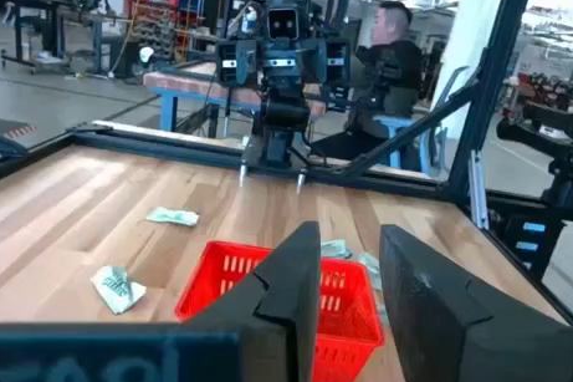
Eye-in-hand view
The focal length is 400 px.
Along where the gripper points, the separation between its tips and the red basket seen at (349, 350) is 13.7 cm.
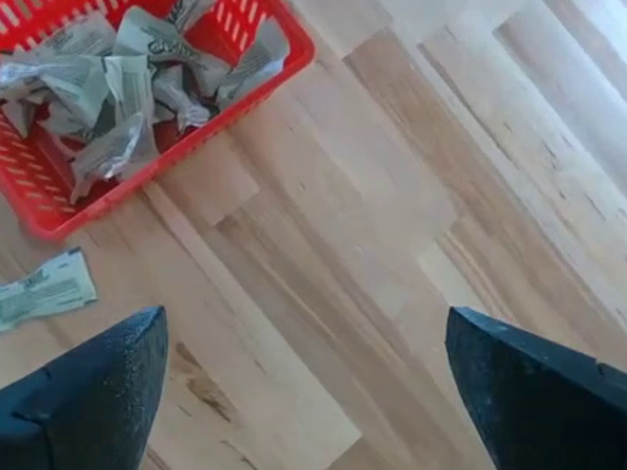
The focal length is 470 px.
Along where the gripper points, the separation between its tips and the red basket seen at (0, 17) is 14.7 cm.
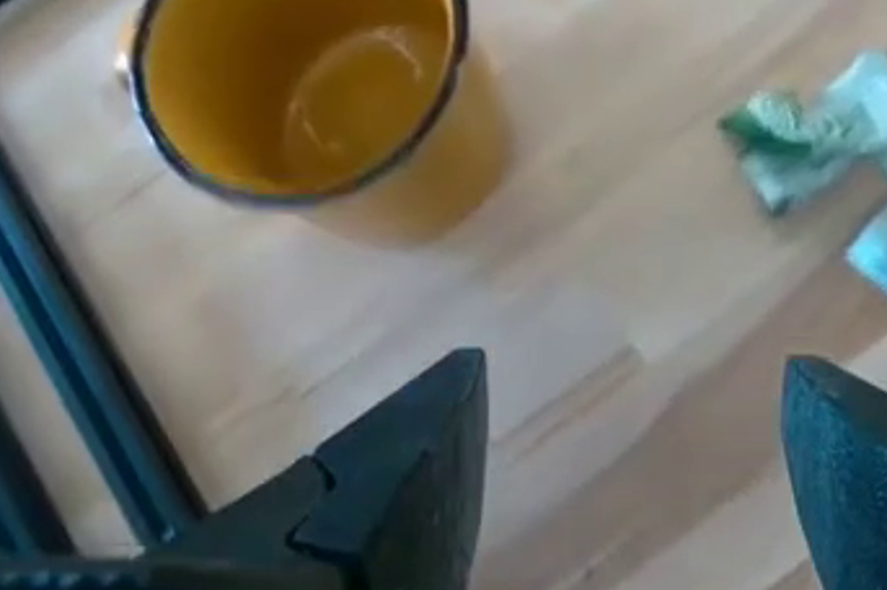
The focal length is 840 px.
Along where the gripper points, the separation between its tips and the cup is 25.0 cm.
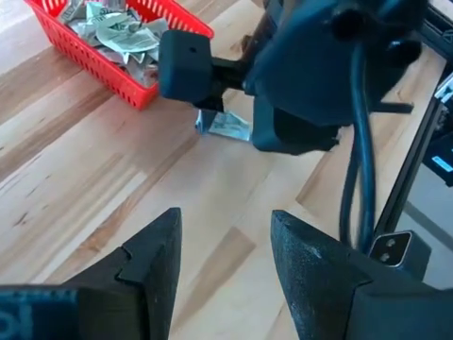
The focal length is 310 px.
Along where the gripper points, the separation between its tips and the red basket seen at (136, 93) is 20.1 cm.
